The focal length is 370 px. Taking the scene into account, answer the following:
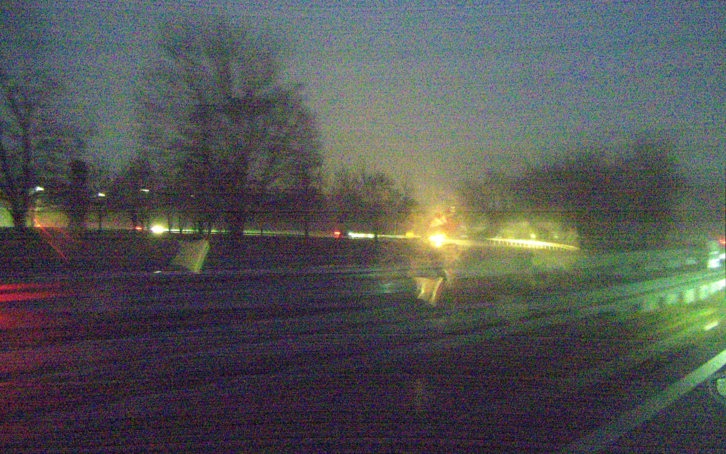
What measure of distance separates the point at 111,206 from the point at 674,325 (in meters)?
28.7

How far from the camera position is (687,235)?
812cm

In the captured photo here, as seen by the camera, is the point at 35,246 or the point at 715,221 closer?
the point at 715,221

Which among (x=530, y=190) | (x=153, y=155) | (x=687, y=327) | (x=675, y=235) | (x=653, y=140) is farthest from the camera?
(x=530, y=190)

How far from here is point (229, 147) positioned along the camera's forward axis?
2473 centimetres

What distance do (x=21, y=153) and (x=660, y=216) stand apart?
2359 inches

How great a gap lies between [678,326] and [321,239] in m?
43.1

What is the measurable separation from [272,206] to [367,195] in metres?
22.5

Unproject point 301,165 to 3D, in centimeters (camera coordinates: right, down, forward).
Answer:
(-414, -400, 2406)

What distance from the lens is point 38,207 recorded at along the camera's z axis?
23.7 meters

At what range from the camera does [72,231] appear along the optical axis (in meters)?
39.1

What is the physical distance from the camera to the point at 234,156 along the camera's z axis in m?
24.4

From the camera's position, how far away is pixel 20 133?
30.5 metres

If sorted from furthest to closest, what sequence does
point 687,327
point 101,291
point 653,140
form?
point 653,140 → point 687,327 → point 101,291

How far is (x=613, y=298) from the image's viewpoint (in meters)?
5.04

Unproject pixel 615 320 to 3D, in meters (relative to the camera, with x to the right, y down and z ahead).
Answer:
(3.98, 1.39, 5.94)

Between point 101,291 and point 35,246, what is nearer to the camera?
point 101,291

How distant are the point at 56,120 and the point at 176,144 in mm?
8904

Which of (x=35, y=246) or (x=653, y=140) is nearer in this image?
(x=653, y=140)

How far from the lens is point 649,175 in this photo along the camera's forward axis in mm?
29481

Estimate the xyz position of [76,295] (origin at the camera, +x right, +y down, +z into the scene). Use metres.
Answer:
(-3.31, 0.73, 4.26)

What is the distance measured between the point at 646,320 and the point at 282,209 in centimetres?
3019

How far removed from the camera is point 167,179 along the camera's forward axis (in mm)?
20117
